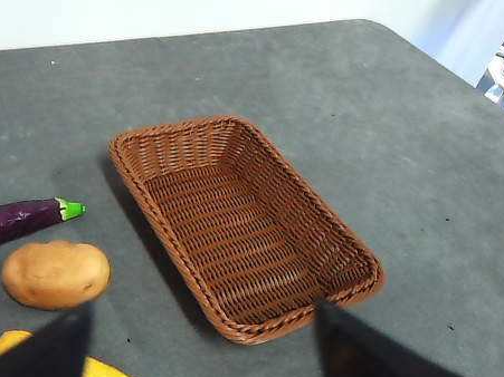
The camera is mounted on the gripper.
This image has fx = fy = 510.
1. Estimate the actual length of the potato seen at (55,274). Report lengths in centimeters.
9.1 centimeters
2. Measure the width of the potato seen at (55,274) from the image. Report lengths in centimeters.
6.1 centimeters
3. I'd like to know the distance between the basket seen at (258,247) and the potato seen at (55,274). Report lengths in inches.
9.2 inches
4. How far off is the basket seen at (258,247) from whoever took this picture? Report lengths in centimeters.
57.0 centimeters
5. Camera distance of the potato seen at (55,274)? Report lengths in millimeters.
436 millimeters
